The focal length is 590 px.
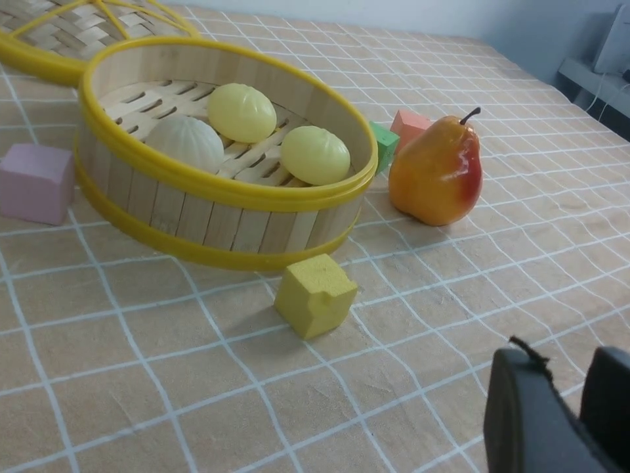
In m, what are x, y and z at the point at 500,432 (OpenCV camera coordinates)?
(0.032, 0.034, 0.102)

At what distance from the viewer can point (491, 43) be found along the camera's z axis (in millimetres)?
1242

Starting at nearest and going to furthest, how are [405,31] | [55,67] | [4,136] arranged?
[4,136] → [55,67] → [405,31]

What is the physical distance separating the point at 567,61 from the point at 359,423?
1.40 meters

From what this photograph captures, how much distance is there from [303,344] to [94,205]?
16.7cm

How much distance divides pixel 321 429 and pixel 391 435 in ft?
0.14

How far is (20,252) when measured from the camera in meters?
0.35

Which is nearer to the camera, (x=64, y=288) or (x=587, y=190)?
(x=64, y=288)

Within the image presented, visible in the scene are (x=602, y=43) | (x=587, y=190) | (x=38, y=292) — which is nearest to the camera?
(x=38, y=292)

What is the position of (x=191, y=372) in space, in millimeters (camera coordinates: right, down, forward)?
(-67, 74, 321)

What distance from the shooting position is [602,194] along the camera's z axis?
0.74 m

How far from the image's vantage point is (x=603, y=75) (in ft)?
4.80

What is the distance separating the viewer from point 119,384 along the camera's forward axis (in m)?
0.30

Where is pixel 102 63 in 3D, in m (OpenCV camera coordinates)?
(-0.151, -0.123, 0.431)

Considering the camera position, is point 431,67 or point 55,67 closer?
point 55,67

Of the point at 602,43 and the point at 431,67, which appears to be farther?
the point at 602,43

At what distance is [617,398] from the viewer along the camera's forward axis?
99 mm

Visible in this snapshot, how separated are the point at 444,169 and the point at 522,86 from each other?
24.93 inches

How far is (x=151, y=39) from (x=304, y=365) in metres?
0.29

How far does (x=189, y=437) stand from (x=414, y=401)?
137 mm

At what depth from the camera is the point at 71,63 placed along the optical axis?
0.50 meters

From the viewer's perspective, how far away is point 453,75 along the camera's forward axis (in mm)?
935

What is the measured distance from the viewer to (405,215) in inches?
20.94
